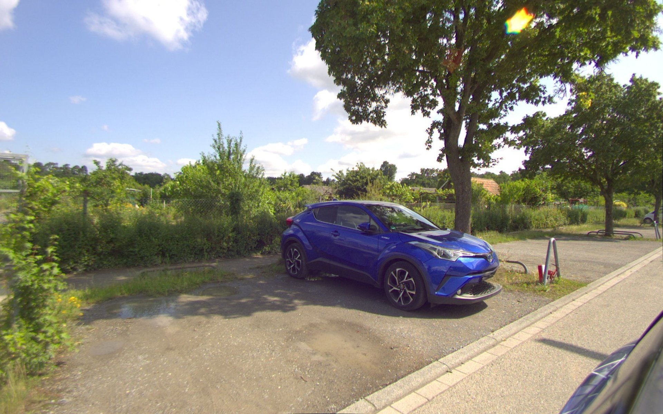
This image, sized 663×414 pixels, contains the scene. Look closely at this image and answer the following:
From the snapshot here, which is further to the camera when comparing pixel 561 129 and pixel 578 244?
pixel 561 129

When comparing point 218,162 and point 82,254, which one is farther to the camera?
point 218,162

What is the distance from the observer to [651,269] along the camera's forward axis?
8.27 m

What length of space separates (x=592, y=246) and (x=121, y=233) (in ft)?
48.9

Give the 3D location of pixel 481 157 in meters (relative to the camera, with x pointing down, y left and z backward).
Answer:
(-1.01, -3.60, -8.01)

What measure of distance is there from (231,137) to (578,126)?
17276mm

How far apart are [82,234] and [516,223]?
69.6 ft

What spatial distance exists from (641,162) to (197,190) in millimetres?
21542

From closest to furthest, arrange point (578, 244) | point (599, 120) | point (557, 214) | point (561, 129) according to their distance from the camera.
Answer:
point (578, 244) < point (599, 120) < point (561, 129) < point (557, 214)

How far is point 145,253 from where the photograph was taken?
7560 mm

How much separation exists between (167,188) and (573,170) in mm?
21250

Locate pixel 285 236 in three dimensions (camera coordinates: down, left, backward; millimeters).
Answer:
(665, 867, -7074)

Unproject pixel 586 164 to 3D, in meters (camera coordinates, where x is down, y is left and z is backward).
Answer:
(-2.02, -14.01, -18.52)

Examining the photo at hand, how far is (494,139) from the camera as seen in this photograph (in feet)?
24.3

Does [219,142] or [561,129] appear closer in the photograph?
[219,142]

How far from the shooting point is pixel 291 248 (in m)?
6.97

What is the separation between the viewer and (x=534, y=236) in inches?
616

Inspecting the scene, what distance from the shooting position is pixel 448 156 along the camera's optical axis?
787cm

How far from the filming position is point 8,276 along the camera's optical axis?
21.1 feet

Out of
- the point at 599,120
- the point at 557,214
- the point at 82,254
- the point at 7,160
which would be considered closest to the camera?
the point at 82,254

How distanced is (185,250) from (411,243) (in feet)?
18.4

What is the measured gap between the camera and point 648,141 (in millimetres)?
15445

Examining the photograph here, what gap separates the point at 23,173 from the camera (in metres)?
7.95
